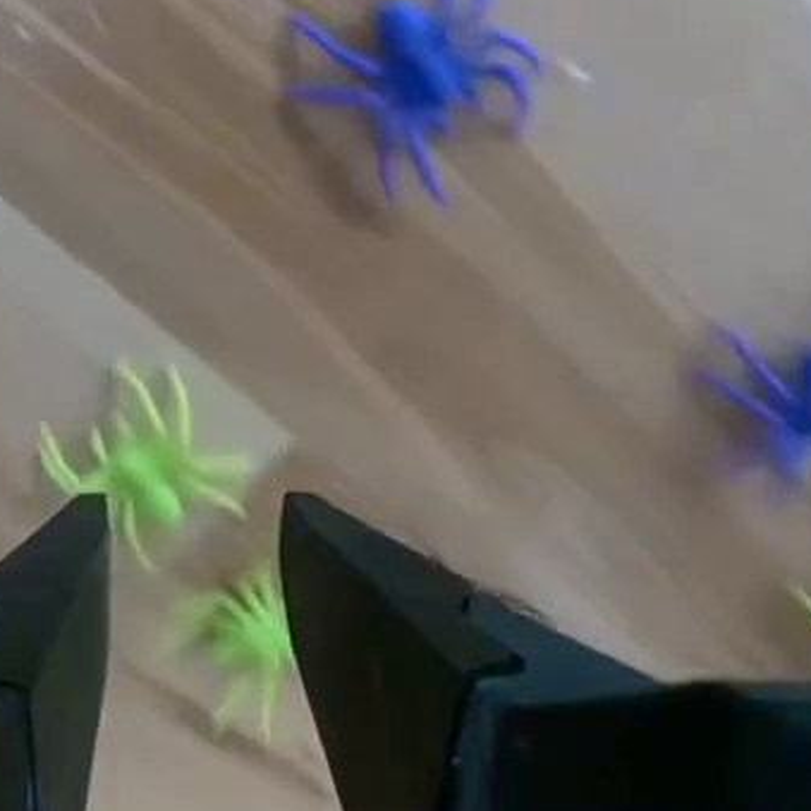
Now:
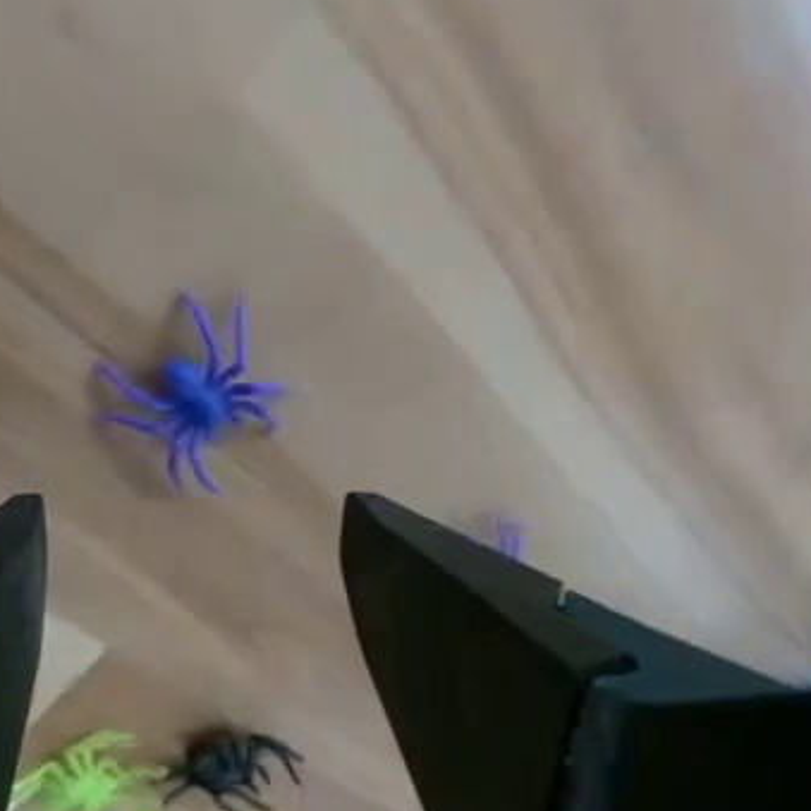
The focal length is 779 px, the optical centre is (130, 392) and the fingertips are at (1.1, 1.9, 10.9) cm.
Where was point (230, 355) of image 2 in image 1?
out of view
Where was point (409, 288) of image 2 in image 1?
out of view
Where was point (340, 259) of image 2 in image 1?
out of view
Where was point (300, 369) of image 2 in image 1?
[569, 36]
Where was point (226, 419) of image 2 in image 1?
[459, 96]
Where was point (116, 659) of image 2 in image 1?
[305, 458]
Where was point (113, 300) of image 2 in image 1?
out of view
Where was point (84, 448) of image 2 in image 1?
[270, 141]
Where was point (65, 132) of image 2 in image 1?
out of view
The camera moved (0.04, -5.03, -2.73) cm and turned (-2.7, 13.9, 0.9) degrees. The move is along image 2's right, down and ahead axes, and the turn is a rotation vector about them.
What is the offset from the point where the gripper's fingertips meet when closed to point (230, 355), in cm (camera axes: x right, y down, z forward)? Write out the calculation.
In image 1: out of view, so can't triangulate
Estimated depth ≈ 13.5 cm
Right of the camera = (x - centre x) * depth / focal length = (230 - 130) * 13.5 / 779 = 1.7 cm
Down from the camera = (y - centre y) * depth / focal length = (355 - 392) * 13.5 / 779 = -0.6 cm
Offset = (right, down, depth) - fingertips = (1.7, -0.6, 13.5) - (1.1, 1.9, 10.9) = (0.6, -2.5, 2.6) cm
If I closed now, would that point be between the fingertips? no
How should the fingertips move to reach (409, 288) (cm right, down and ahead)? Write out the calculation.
In image 1: out of view, so can't triangulate
Estimated depth ≈ 13.8 cm
Right of the camera = (x - centre x) * depth / focal length = (409 - 130) * 13.8 / 779 = 4.9 cm
Down from the camera = (y - centre y) * depth / focal length = (288 - 392) * 13.8 / 779 = -1.8 cm
Offset = (right, down, depth) - fingertips = (4.9, -1.8, 13.8) - (1.1, 1.9, 10.9) = (3.8, -3.7, 2.9) cm
If I closed now, would that point be between the fingertips? no
